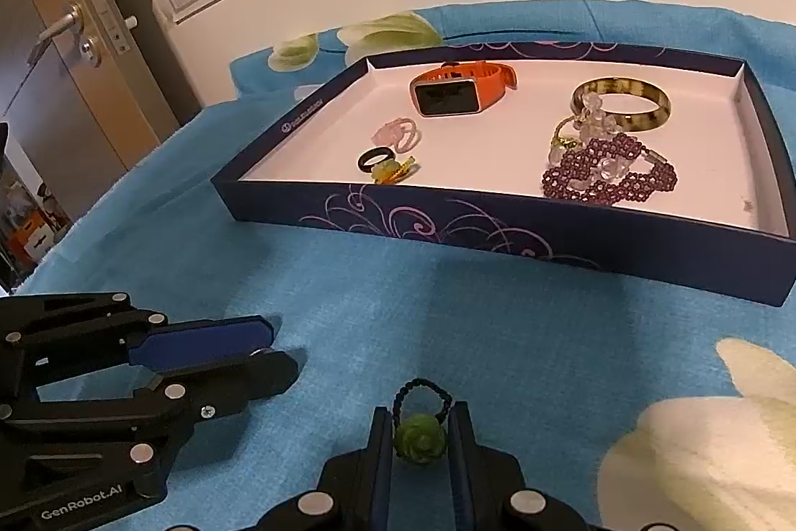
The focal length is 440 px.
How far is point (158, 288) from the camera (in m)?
0.24
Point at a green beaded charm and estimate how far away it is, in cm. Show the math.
Position in the image: (420, 438)
Edge pixels: (419, 413), (419, 464)
Size in the image = 464 − 413 = 51 px
Real size ≈ 1.5 cm
Distance = focal length × real size / size in the image = 440 × 1.5 / 51 = 12.9 cm
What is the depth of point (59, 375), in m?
0.14
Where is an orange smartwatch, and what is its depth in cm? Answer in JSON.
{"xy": [468, 87], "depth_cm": 25.1}
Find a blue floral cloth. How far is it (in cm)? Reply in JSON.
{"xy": [576, 367], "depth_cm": 13.6}
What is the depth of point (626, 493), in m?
0.10
